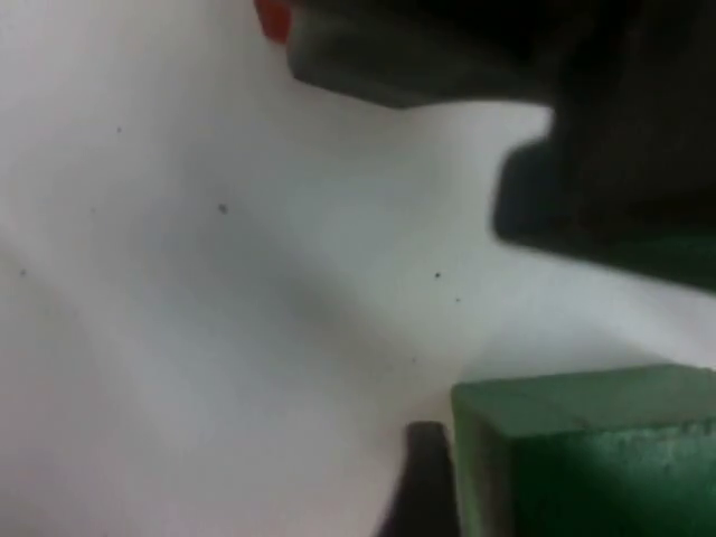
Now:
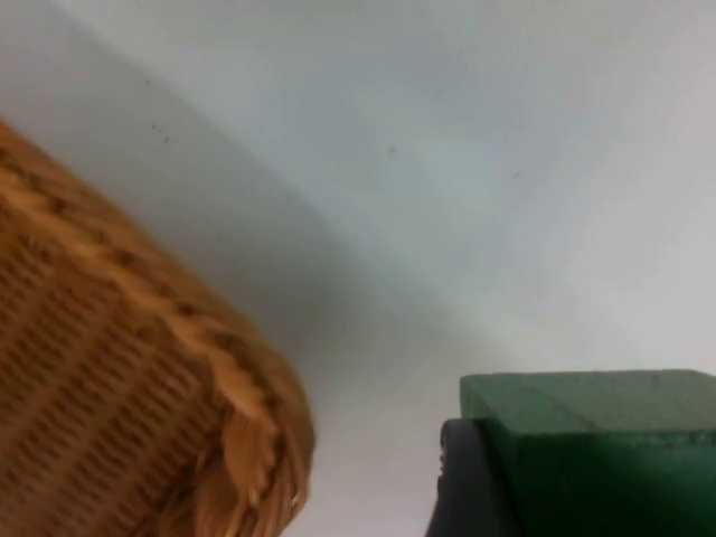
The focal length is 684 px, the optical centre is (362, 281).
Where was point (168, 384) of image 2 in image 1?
out of view
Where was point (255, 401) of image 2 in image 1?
out of view
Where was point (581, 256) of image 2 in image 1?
hidden
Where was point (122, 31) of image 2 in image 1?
out of view
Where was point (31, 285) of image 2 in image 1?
out of view
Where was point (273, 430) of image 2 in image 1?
out of view
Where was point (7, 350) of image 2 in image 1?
out of view
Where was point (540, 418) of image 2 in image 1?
on the gripper
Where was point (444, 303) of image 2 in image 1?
[286, 488]
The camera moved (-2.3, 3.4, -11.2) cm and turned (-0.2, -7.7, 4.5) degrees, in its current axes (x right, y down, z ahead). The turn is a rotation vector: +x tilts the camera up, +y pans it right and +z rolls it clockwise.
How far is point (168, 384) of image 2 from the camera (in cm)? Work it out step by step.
Same point in image 1: out of view, so can't triangulate
Estimated depth ≈ 24.9 cm
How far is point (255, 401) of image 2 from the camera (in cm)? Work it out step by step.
Same point in image 1: out of view, so can't triangulate
Estimated depth ≈ 19.0 cm
